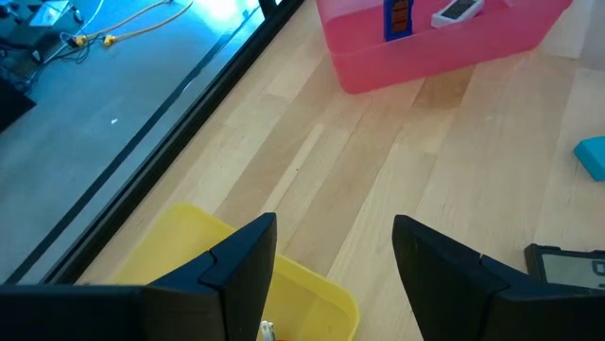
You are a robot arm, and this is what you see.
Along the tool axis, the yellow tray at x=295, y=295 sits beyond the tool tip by 12.0 cm.
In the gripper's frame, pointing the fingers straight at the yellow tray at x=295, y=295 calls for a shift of 1.9 cm to the left and 13.7 cm down.
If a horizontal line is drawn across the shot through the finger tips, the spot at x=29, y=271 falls below it.
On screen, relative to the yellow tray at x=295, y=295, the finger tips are higher.
